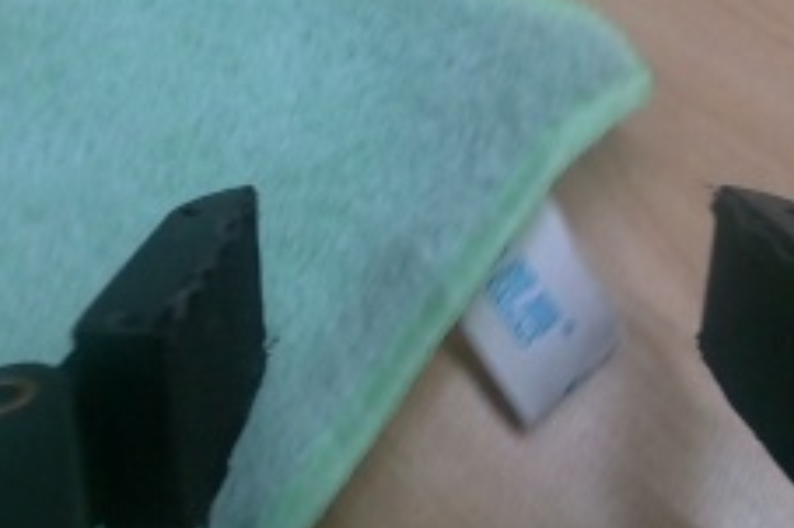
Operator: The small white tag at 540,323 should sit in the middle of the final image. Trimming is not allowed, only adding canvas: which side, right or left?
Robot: right
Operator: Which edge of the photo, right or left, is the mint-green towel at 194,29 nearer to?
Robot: left
